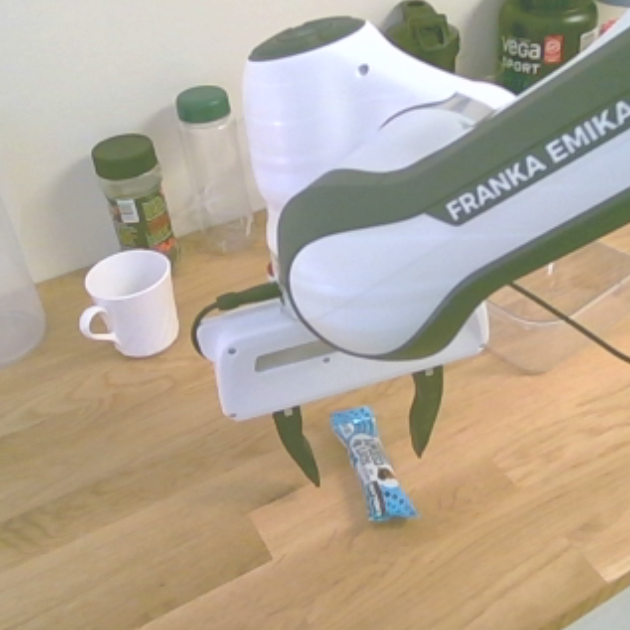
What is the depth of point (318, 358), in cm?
53.6
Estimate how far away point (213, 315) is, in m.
0.515
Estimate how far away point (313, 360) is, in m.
0.535
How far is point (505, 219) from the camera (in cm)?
30.3
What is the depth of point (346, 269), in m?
0.337
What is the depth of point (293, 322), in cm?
51.4
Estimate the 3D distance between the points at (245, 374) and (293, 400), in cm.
4.4
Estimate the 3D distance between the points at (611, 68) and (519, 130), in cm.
3.8
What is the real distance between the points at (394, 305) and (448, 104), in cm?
12.6
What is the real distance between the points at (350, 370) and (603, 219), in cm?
29.0
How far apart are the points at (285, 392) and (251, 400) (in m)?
0.024
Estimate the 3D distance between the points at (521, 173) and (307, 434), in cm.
34.1
